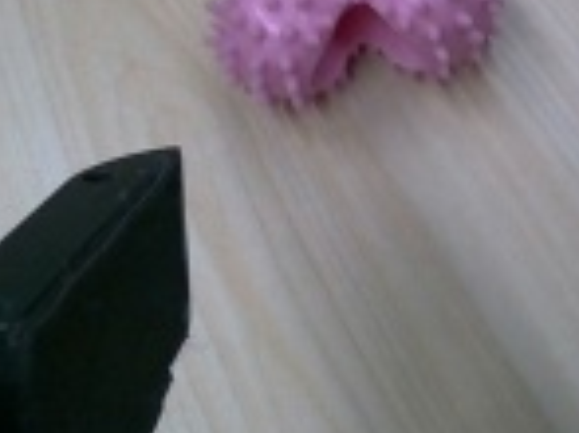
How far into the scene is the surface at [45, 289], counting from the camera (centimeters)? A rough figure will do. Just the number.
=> 7
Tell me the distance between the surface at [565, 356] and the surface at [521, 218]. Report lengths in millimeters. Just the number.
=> 28
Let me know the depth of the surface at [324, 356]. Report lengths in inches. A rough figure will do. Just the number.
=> 7
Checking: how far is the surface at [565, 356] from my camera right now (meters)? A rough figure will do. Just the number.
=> 0.16
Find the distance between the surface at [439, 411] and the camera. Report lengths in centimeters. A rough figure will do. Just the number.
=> 16
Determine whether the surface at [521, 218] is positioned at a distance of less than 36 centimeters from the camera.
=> yes
